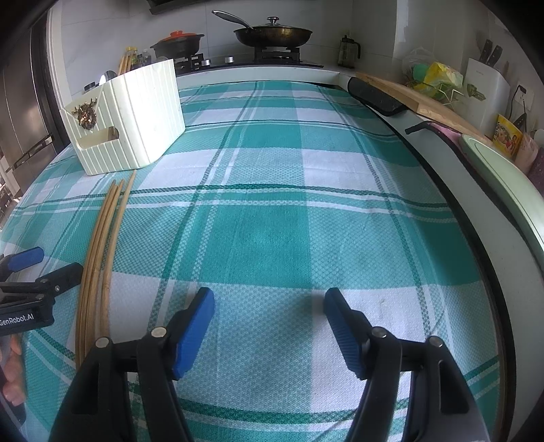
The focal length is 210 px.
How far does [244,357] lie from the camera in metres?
0.10

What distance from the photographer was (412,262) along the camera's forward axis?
5.25 inches

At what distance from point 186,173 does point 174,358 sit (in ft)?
0.63

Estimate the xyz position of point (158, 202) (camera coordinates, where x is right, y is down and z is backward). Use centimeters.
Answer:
(-10.6, -3.1, -18.0)

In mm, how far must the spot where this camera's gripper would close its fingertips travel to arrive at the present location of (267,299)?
8

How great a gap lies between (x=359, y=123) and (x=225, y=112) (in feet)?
0.79

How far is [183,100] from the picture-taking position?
43.3 cm

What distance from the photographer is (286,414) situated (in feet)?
0.26

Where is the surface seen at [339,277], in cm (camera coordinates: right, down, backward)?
(4.7, 2.8, -12.9)

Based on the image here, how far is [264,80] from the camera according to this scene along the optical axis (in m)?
0.52

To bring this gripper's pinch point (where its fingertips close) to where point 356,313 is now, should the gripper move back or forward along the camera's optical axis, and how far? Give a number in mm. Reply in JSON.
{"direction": "back", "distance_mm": 43}

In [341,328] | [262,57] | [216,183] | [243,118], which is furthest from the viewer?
[262,57]

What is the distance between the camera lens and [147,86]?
6.57 inches

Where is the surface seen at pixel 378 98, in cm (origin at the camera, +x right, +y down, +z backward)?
(21.2, -26.3, -29.7)

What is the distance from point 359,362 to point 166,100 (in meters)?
0.32

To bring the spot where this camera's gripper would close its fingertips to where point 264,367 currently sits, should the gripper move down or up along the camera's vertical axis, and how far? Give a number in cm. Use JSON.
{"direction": "down", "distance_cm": 3.5}

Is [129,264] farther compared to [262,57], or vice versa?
[262,57]

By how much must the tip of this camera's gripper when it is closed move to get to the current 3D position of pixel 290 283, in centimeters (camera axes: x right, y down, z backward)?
(1.3, -0.6, 0.1)

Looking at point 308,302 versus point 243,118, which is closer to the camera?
point 308,302

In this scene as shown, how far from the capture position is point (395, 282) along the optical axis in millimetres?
124

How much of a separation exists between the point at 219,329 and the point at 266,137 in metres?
0.23

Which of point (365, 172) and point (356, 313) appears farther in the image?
point (365, 172)

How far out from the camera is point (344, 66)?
0.76m

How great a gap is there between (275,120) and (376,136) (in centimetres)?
16.4

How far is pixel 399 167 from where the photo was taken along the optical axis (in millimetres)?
219

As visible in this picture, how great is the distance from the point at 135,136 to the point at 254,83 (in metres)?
0.46

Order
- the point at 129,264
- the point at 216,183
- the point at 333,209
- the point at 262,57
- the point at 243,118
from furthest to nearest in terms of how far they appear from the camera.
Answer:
the point at 262,57
the point at 243,118
the point at 216,183
the point at 333,209
the point at 129,264
